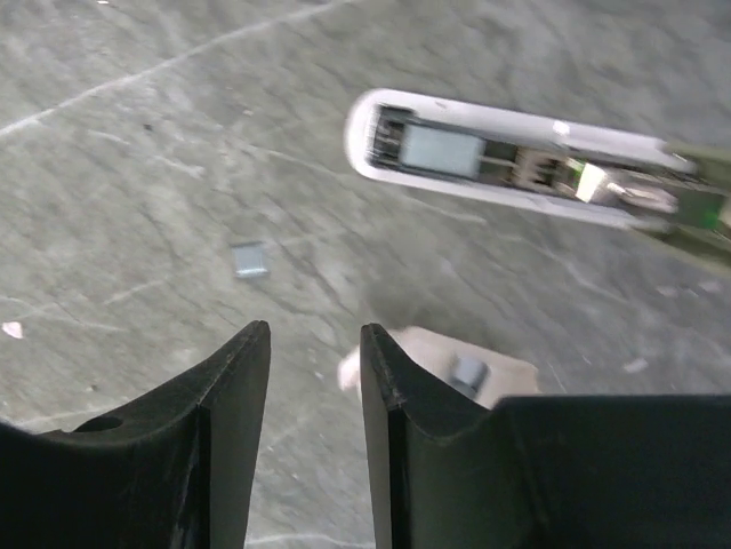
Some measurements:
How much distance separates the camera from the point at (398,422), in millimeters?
Around 74 mm
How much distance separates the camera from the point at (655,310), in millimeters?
Around 190 mm
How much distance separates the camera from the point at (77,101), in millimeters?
Around 177 mm
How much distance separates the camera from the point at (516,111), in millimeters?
Around 169 mm
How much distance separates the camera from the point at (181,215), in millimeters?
Around 190 mm
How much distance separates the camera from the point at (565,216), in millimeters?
Around 175 mm
